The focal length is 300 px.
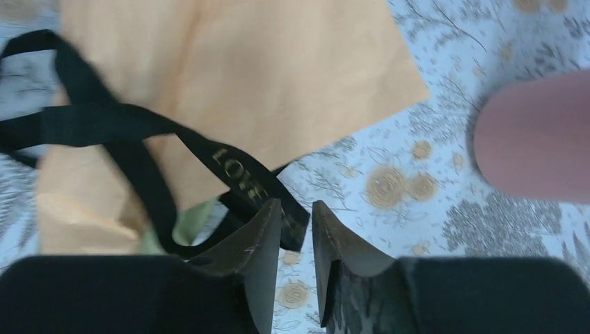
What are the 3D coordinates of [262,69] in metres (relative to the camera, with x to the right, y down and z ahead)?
(-0.025, -0.072, 0.216)

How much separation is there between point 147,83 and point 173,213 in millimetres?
89

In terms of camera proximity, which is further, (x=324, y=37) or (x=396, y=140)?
(x=396, y=140)

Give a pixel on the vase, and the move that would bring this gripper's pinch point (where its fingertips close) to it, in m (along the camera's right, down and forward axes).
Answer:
(540,139), offset (0.202, -0.044, 0.098)

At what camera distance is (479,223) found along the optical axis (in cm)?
33.0

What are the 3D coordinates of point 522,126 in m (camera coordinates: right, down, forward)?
(0.198, -0.039, 0.263)

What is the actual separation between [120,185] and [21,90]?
0.15 meters

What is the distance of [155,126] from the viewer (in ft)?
0.63

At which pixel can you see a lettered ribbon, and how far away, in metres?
[240, 170], 0.215 metres

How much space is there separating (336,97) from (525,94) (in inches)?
7.24

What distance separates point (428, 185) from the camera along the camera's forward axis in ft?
1.04

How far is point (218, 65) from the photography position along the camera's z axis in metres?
0.21

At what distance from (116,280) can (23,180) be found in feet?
1.00

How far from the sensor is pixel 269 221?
113mm

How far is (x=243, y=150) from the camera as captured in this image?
0.22 metres

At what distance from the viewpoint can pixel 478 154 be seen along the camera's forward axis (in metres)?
0.31

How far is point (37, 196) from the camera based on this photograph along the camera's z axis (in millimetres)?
185

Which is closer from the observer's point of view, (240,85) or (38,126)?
(240,85)

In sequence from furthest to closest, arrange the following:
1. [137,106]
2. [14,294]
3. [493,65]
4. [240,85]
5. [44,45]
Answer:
[493,65], [44,45], [240,85], [137,106], [14,294]
